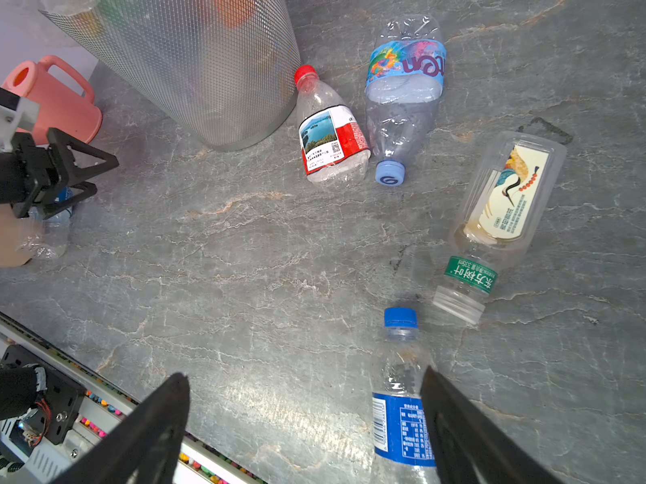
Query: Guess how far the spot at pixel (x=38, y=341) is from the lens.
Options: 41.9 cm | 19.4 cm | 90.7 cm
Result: 41.9 cm
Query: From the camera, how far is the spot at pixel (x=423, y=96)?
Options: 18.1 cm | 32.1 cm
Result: 32.1 cm
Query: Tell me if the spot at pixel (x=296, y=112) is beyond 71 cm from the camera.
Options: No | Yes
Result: No
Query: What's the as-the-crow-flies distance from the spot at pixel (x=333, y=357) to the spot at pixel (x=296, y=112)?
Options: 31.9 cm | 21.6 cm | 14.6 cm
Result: 31.9 cm
